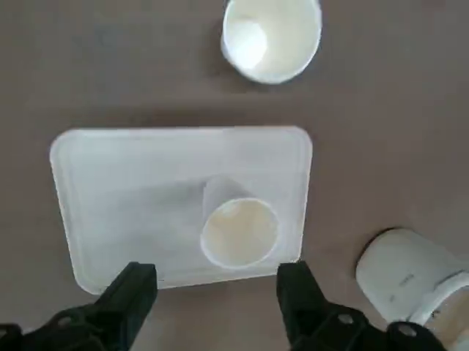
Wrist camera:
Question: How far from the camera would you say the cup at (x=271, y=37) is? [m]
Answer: Roughly 0.302 m.

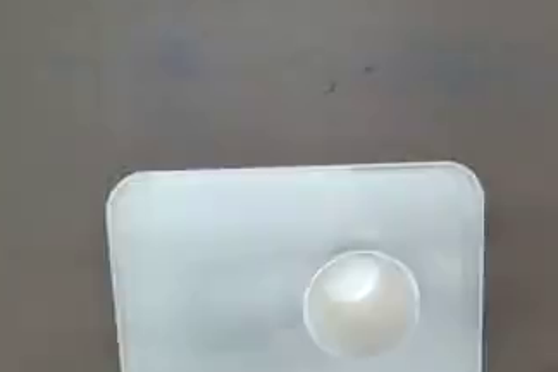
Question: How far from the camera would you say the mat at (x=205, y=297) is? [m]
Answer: Roughly 0.552 m.

